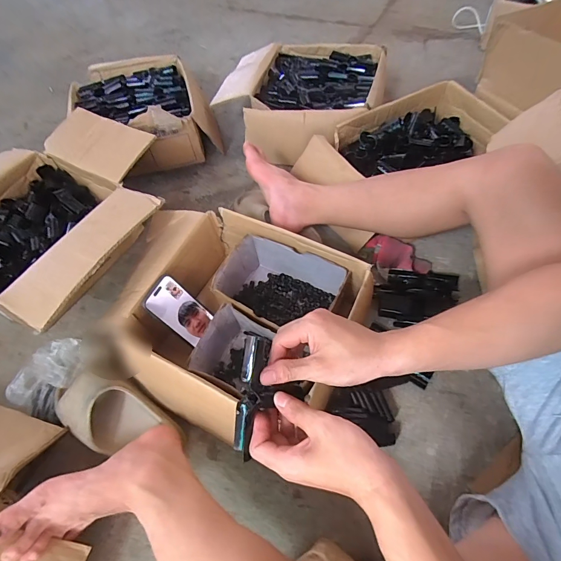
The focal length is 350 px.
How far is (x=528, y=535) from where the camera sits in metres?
0.361

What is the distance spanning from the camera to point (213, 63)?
1.280 m

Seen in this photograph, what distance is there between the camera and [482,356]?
36.4cm

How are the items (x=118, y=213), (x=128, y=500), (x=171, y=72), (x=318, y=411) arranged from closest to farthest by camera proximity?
(x=318, y=411) → (x=128, y=500) → (x=118, y=213) → (x=171, y=72)

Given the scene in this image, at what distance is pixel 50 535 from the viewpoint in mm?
449

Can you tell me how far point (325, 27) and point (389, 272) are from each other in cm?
119.4

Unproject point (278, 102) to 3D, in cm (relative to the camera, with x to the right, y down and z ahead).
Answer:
(-0.5, -45.7, 90.5)

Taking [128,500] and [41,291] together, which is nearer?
[128,500]

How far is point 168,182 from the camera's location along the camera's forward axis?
0.938m

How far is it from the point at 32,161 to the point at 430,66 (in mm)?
1177

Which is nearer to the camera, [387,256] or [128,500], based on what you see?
[128,500]

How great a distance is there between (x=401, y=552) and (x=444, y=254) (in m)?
0.597

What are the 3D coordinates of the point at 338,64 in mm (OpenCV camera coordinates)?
(164, -604, 988)

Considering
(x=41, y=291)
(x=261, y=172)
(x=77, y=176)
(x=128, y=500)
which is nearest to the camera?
(x=128, y=500)

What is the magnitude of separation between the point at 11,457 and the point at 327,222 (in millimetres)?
631

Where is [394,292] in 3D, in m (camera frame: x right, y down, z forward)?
(0.220, 0.024, 0.680)

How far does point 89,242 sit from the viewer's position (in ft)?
2.067

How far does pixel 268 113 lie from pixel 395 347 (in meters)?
0.718

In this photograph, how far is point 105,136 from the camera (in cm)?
79.6

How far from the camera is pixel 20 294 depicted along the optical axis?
58.8 centimetres

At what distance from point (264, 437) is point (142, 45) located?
5.314ft

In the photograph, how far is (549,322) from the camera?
345mm
